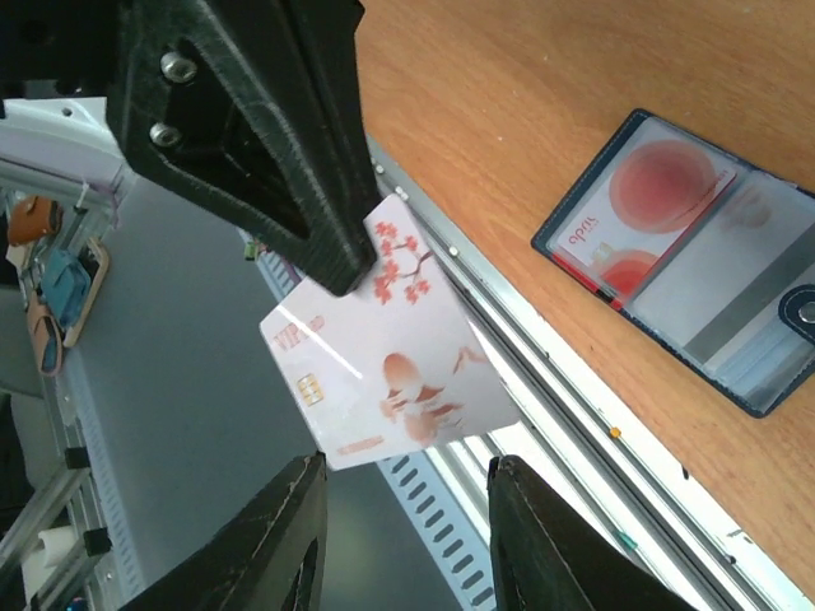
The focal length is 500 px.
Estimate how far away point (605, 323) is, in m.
0.296
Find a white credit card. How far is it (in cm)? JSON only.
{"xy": [382, 363], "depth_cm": 12.4}
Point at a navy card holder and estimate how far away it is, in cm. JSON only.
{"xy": [688, 255], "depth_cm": 26.5}
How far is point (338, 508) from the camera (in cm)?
39.3
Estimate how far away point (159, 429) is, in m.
0.551
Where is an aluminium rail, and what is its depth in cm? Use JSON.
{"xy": [536, 382], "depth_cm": 32.2}
